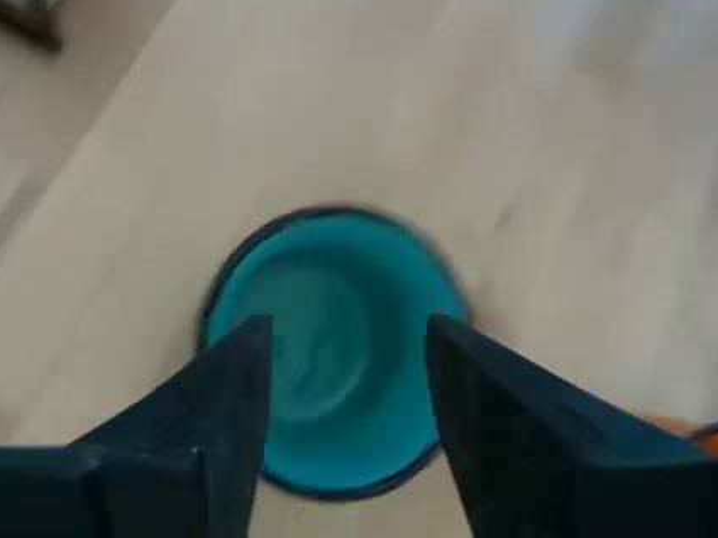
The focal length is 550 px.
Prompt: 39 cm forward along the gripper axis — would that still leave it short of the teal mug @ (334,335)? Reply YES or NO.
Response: NO

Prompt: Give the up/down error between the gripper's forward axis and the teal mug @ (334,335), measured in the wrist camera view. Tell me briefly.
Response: A correction of 9.0 cm down.

